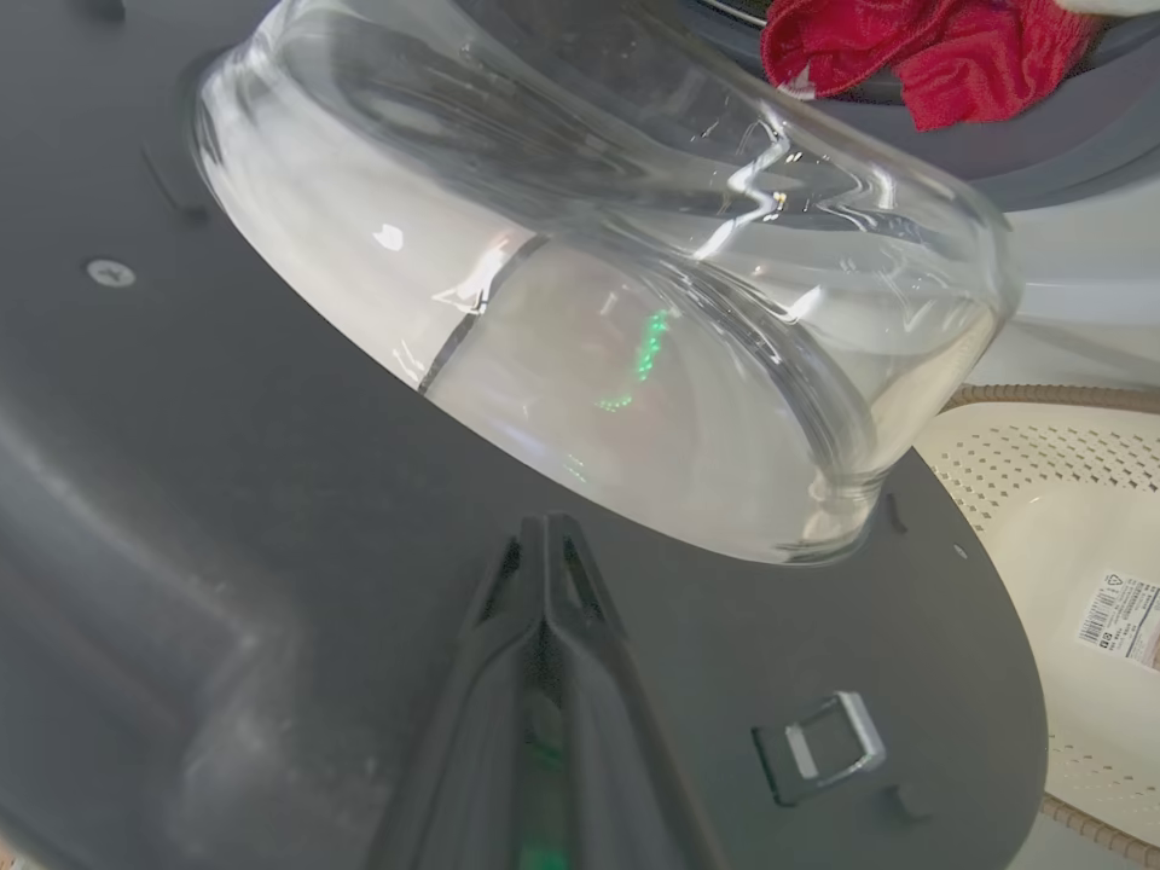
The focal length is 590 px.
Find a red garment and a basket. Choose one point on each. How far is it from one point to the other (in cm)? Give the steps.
Red garment: at (982, 56), depth ≈ 24.3 cm
Basket: at (1132, 497), depth ≈ 38.7 cm
Difference in the image plane ≈ 30.1 cm
Depth difference = 38.7 − 24.3 = 14.4 cm
Distance = √(difference in the image plane² + depth difference²) = √(30.1² + 14.4²) = 33.4 cm
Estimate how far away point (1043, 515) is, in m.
0.436
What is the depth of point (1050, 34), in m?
0.216
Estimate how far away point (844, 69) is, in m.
0.292
